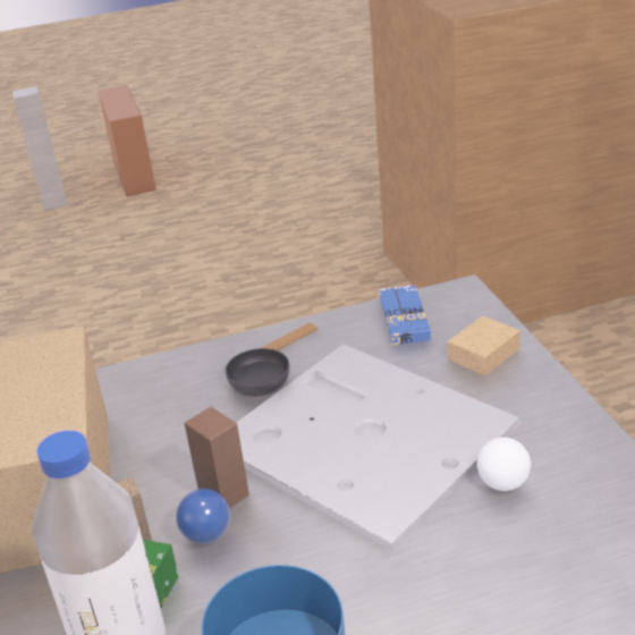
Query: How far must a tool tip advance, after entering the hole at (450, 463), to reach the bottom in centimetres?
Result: 0.6 centimetres
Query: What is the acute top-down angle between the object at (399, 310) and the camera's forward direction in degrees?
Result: 1 degree
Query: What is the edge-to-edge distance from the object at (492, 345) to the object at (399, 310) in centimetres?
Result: 3.4 centimetres
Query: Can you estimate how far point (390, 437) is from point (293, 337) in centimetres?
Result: 19.9 centimetres
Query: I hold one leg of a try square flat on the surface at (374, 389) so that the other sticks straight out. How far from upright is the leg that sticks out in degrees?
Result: 0 degrees
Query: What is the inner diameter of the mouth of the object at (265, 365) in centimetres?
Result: 6.1 centimetres
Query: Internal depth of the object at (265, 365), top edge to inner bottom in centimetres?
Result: 1.3 centimetres
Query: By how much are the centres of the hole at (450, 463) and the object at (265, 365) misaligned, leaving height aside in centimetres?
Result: 22.6 centimetres
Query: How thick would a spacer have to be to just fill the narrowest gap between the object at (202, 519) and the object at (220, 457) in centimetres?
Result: 0.5 centimetres
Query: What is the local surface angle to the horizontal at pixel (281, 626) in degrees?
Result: 0 degrees
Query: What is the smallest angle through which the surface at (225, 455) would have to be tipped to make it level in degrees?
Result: 90 degrees
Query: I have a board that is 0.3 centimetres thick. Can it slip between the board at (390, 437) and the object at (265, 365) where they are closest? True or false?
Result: true
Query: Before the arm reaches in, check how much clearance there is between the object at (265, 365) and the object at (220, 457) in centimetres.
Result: 10.7 centimetres
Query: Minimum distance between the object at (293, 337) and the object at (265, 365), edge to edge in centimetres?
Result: 1.3 centimetres
